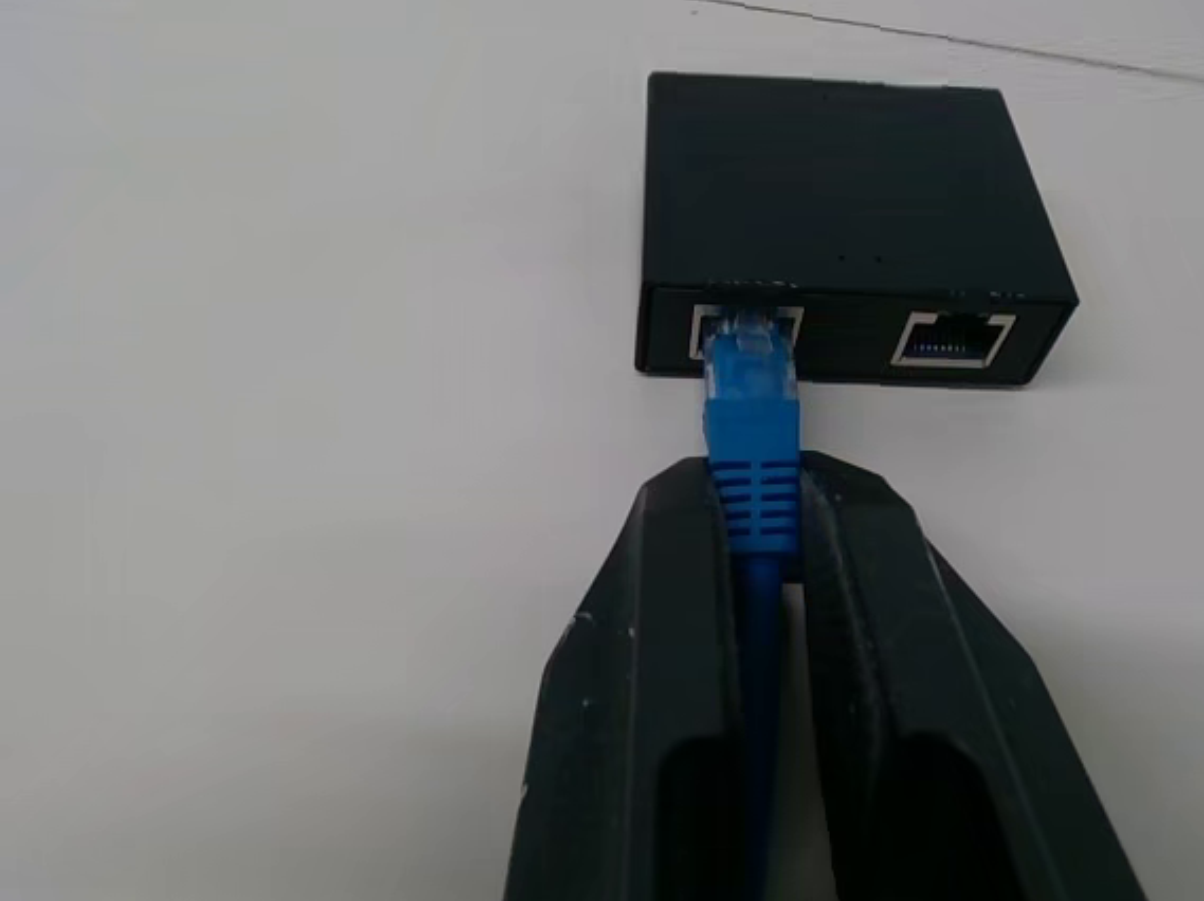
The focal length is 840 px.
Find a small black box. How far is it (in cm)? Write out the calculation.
Pixel: (872, 212)
Edges: (646, 223), (1056, 241)
Size in pixels = √((1056 - 646)² + (241 - 223)²) = 410 px
Physical size ≈ 5.3 cm
Distance = focal length × physical size / size in pixels = 840 × 5.3 / 410 = 10.9 cm
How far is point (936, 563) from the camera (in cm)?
7.1
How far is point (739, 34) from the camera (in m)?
0.182
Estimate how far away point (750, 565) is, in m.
0.088
